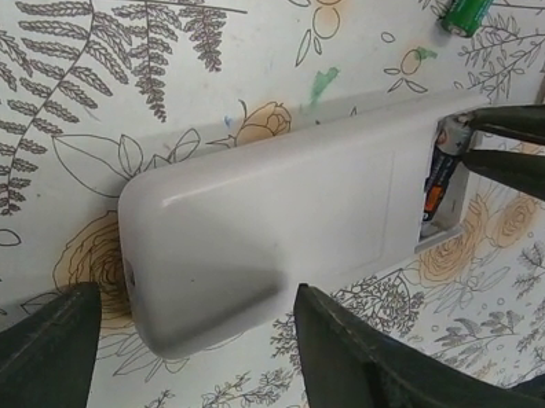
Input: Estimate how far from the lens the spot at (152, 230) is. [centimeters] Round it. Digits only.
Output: 13
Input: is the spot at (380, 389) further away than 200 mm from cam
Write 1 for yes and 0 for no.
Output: 0
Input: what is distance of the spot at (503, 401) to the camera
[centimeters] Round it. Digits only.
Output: 7
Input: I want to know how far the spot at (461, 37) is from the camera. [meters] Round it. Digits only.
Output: 0.19
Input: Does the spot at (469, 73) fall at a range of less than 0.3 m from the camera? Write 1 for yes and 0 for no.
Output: 1
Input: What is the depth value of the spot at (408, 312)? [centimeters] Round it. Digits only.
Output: 24
